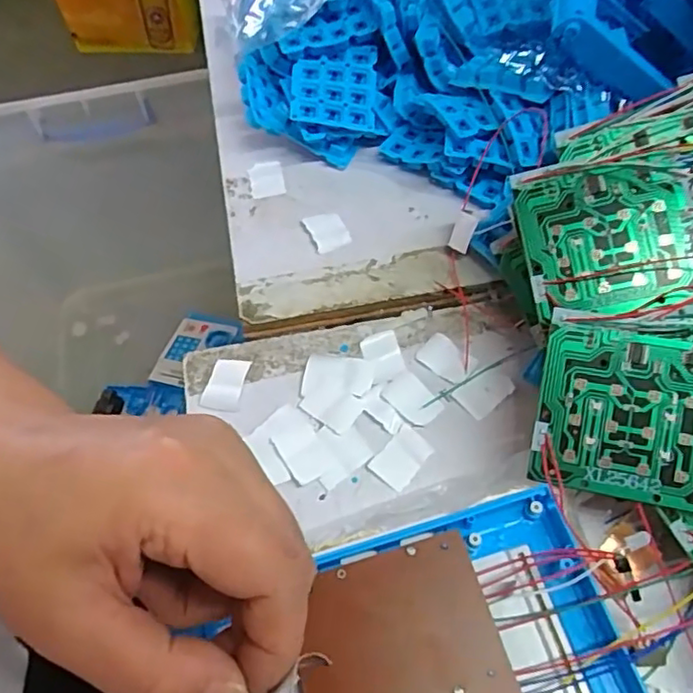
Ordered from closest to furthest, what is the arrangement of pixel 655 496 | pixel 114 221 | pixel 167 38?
pixel 655 496 < pixel 114 221 < pixel 167 38

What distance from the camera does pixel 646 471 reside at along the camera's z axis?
0.840 ft

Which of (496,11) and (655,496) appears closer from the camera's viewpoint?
(655,496)

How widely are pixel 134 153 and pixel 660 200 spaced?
35.13 inches

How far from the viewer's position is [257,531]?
0.588ft

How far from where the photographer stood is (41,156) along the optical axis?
97.6 centimetres

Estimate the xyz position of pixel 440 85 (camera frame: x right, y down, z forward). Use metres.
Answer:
(0.058, -0.162, 0.389)

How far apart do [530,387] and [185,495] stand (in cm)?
20.7

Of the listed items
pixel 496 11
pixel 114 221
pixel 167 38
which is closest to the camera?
pixel 496 11

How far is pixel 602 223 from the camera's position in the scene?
280 mm

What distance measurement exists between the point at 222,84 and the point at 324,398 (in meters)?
0.271

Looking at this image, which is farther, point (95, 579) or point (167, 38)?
point (167, 38)

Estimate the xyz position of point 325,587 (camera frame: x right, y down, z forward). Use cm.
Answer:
(-0.8, 9.1, 24.1)

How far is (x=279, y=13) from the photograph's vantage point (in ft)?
1.252

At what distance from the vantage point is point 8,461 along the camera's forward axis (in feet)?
0.633

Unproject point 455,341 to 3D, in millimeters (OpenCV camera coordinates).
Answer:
(59, -3, 343)

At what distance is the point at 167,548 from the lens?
0.171 m

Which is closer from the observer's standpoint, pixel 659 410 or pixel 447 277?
pixel 659 410

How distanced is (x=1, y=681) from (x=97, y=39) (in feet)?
5.519

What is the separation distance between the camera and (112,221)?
3.420 ft

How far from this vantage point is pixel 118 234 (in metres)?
1.054

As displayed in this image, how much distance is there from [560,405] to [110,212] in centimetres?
93.8

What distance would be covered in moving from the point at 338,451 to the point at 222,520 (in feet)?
0.464
